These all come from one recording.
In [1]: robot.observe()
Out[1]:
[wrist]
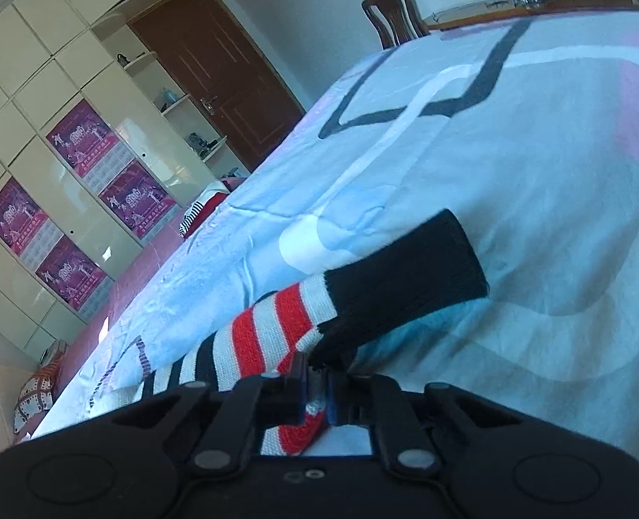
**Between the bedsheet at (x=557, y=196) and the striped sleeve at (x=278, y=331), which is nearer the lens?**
the bedsheet

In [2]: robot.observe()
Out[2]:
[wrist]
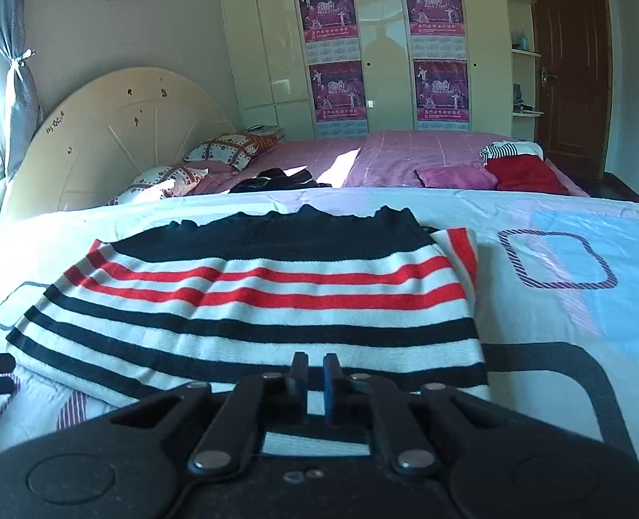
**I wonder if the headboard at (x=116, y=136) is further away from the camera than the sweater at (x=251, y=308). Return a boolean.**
true

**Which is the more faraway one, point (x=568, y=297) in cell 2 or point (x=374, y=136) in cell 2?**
point (x=374, y=136) in cell 2

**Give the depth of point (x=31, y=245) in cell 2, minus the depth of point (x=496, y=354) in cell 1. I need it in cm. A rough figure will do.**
43 centimetres

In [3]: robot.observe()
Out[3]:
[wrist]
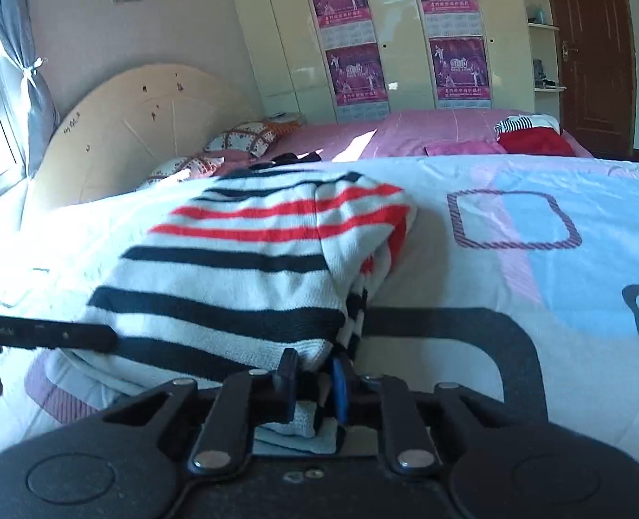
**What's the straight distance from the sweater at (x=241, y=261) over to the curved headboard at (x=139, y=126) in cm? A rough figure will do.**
approx. 169 centimetres

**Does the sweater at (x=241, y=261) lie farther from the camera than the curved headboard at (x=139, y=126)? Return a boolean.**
false

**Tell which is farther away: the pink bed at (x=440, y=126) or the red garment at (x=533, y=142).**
the pink bed

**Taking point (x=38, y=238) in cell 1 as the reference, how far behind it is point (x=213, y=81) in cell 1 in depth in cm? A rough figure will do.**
approx. 85 centimetres

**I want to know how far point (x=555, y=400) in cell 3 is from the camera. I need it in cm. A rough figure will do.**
approx. 13 centimetres

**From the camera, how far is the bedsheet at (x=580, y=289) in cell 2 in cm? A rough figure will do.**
approx. 25 centimetres

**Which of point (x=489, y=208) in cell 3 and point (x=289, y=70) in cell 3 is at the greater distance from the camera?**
point (x=289, y=70) in cell 3

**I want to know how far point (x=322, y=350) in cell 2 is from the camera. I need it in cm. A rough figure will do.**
approx. 22 centimetres

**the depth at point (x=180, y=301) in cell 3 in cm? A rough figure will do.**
approx. 18 centimetres

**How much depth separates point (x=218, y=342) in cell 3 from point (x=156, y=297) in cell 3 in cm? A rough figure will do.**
approx. 4 centimetres

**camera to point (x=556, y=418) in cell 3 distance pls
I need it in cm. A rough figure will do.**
approx. 12 centimetres

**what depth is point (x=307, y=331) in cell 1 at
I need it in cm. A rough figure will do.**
approx. 17 centimetres

